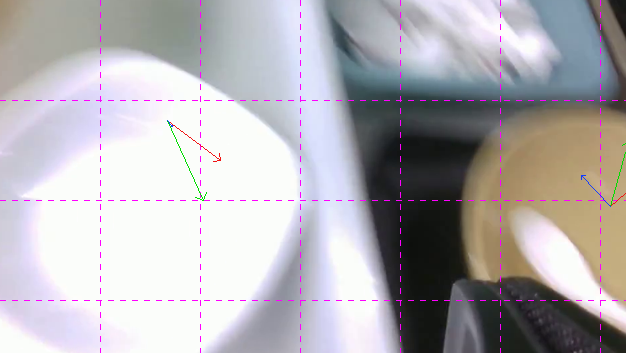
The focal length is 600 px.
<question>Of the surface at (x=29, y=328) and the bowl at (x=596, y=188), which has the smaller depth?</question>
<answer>surface at (x=29, y=328)</answer>
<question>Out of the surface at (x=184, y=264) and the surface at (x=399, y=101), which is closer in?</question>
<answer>surface at (x=184, y=264)</answer>
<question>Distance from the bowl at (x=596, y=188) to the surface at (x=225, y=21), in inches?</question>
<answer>11.4</answer>
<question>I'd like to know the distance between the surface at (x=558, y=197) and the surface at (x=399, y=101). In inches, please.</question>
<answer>5.3</answer>
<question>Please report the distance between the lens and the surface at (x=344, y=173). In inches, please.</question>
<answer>10.1</answer>
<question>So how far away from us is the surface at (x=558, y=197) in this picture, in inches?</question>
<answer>17.7</answer>
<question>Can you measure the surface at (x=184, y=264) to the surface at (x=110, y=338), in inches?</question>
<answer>1.5</answer>
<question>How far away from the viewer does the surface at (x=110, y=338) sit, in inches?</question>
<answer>7.8</answer>
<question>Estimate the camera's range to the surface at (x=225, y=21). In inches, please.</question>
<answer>13.9</answer>
